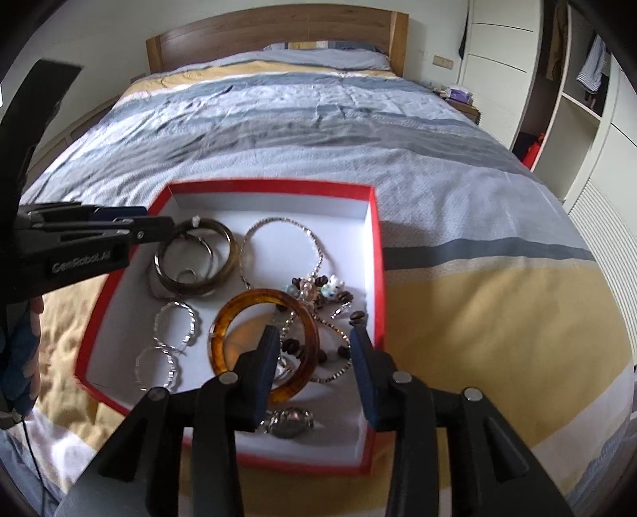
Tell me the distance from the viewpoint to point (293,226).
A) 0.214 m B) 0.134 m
A) 0.214 m
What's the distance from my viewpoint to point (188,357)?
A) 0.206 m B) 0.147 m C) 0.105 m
B) 0.147 m
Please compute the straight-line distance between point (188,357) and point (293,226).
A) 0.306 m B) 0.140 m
B) 0.140 m
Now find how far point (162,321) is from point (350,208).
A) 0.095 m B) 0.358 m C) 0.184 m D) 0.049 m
C) 0.184 m
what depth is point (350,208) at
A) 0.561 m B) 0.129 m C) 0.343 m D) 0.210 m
D) 0.210 m
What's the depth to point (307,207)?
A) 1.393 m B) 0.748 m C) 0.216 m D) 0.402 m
C) 0.216 m
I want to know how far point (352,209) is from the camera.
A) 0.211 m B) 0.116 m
A) 0.211 m
